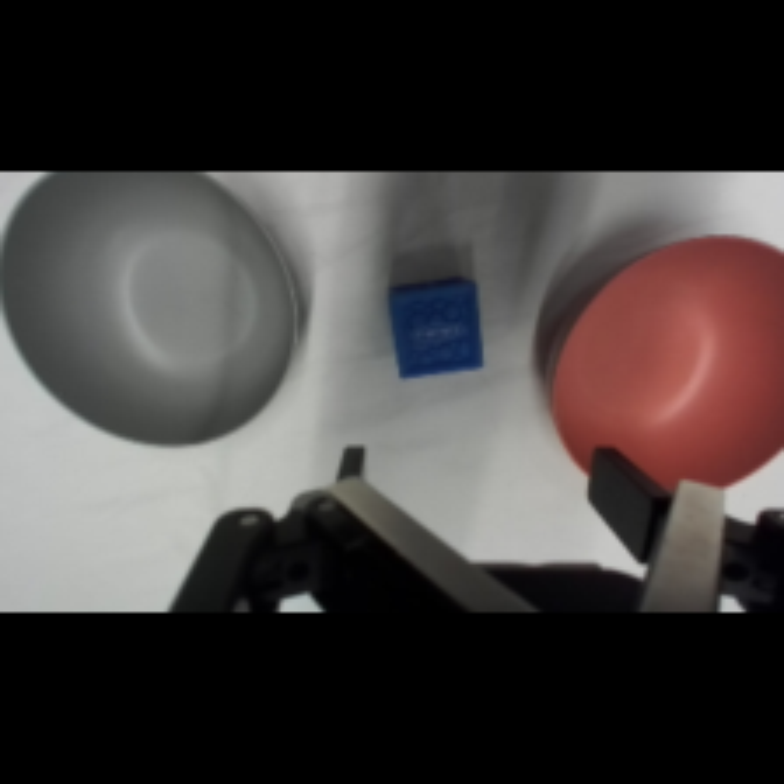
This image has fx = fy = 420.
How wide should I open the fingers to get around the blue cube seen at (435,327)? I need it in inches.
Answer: 2.0
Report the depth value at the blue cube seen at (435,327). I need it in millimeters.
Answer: 272
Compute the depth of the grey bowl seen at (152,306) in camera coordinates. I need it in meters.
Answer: 0.310
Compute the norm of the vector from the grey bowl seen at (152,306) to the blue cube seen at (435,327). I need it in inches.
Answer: 8.2
